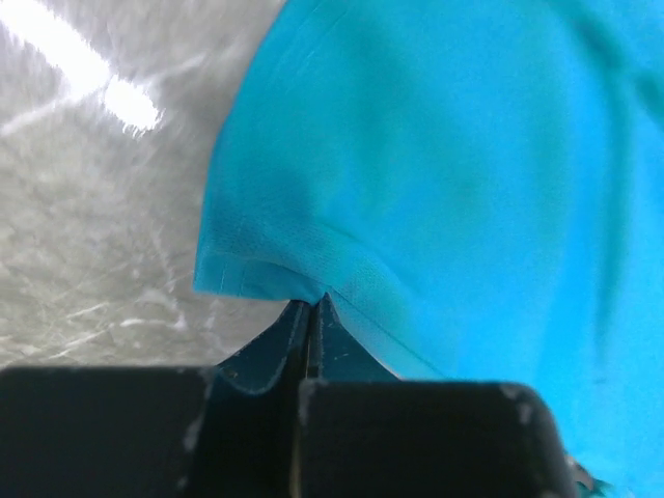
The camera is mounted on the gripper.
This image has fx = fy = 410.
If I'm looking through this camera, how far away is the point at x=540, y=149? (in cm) Roughly 16.5 centimeters from the viewpoint.
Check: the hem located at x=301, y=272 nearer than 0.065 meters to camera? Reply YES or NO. NO
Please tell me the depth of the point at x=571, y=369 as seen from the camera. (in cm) Approximately 23.2 centimeters.
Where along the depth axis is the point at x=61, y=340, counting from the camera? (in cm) The point at x=61, y=340 sits about 16.0 centimeters away.
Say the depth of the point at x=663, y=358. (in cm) The depth is 24.6 centimeters.
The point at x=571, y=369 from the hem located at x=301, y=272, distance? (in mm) About 177 millimeters.
